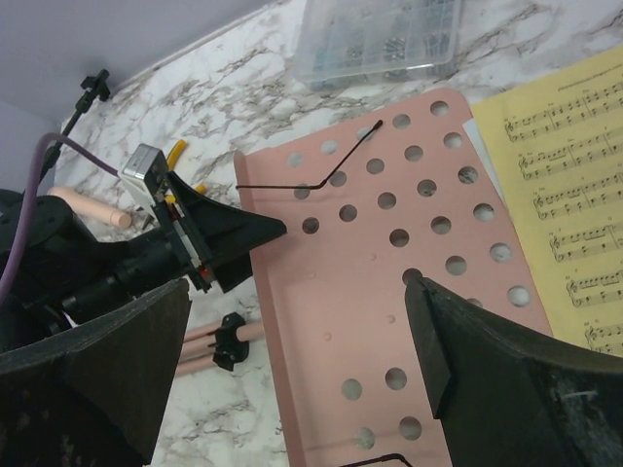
Can you tell me which is farther away, the surface at (542, 422) or the surface at (310, 430)?
Answer: The surface at (310, 430)
Camera-to-surface at (141, 152) range?
Answer: Around 39.0 cm
i need the depth for the surface at (227, 85)
Answer: Around 61.9 cm
Quick one: depth of the surface at (380, 21)?
Answer: Around 46.0 cm
the surface at (69, 114) further than 170 cm from cam
Write 1 for yes and 0 for no.
Answer: 0
How far is the surface at (285, 88) from me, looking through this camera?
Answer: Around 55.5 cm
